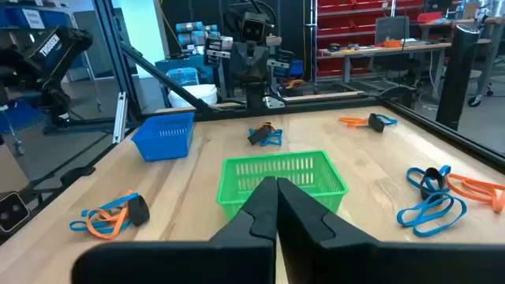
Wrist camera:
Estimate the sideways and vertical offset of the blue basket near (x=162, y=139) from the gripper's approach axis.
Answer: left 19.4 cm, down 11.4 cm
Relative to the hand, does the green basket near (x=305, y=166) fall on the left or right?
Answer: right
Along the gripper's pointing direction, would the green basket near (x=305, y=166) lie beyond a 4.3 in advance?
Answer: yes
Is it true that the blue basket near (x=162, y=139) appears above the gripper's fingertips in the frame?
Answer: yes
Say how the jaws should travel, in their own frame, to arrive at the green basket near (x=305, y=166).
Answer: right 6.6 cm, down 11.4 cm, forward 25.4 cm
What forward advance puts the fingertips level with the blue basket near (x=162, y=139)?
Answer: 37.9 cm
